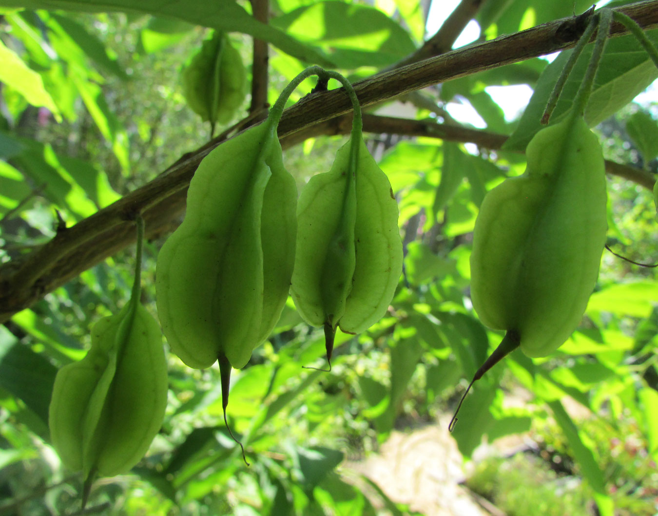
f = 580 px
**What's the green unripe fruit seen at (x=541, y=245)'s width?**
1.8cm

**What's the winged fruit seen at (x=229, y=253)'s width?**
1.9cm

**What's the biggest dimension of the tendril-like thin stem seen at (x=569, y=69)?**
1.7cm

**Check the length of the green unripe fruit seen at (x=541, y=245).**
4.8cm

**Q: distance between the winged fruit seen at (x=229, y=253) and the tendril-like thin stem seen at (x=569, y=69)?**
5.7cm

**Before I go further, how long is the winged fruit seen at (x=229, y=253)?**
4.3cm

